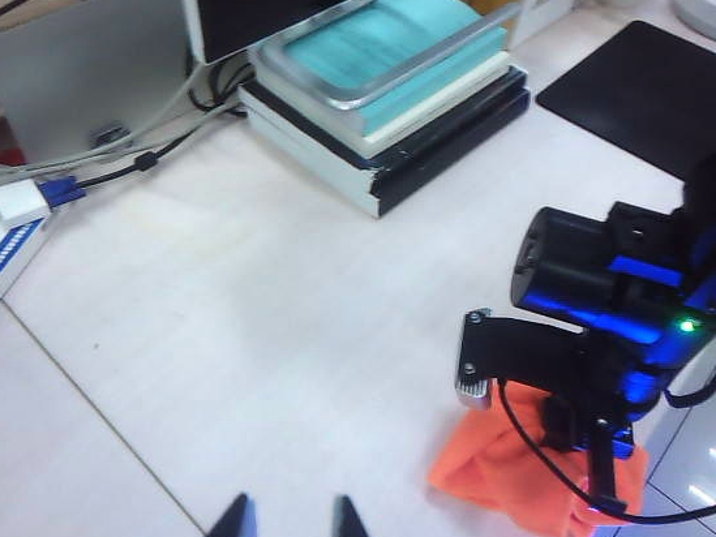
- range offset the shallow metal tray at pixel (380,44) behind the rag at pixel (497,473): 227 mm.
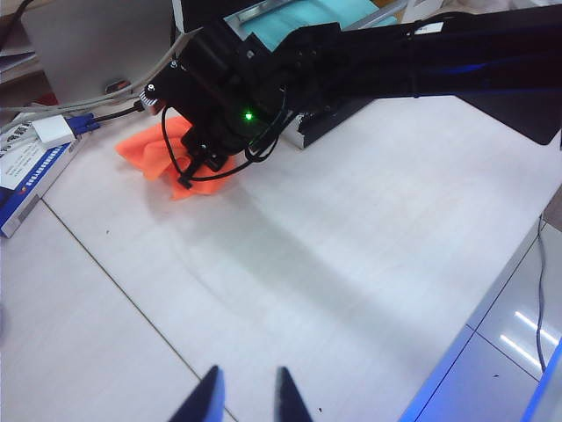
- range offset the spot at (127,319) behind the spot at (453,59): 154 mm.
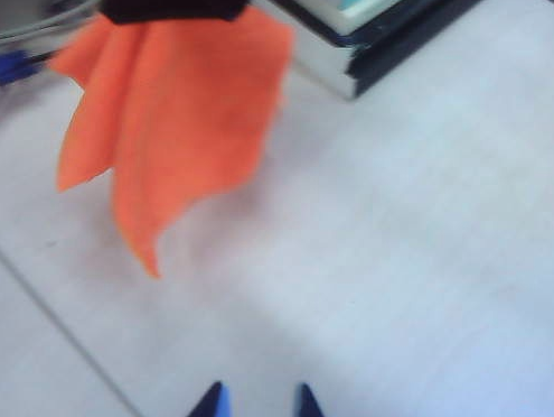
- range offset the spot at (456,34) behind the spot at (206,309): 167 mm.
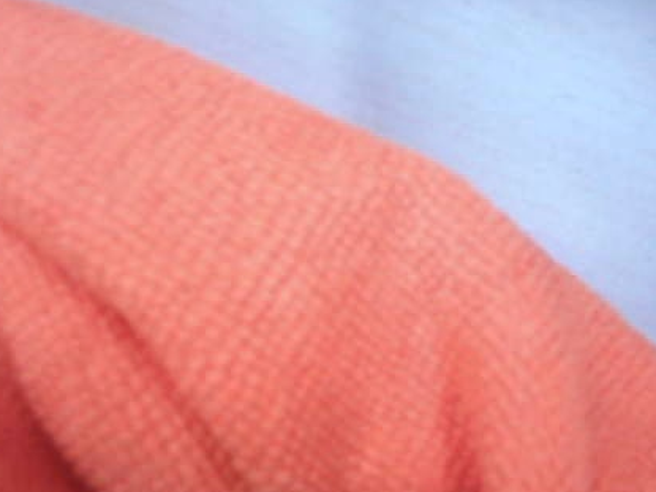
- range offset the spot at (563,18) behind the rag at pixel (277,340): 57 mm.
